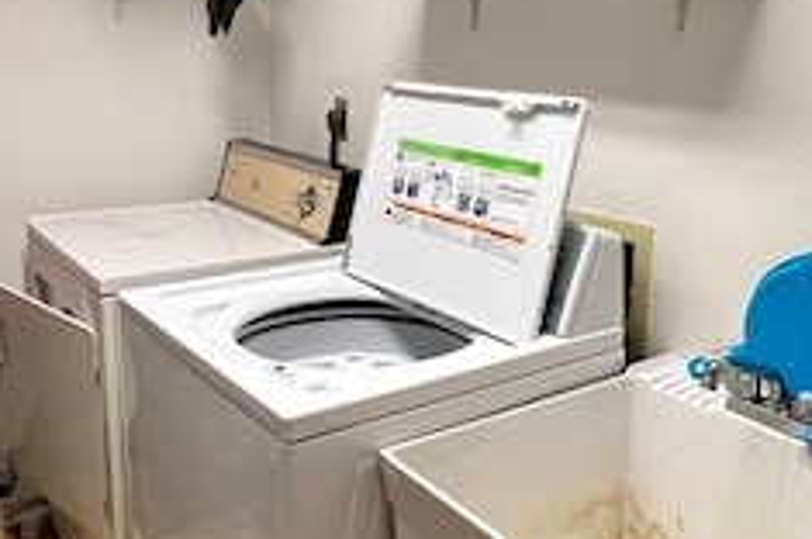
1. So how far away from us is the white washer lid at 468,202 in this picture, in m? Digits only.
1.72
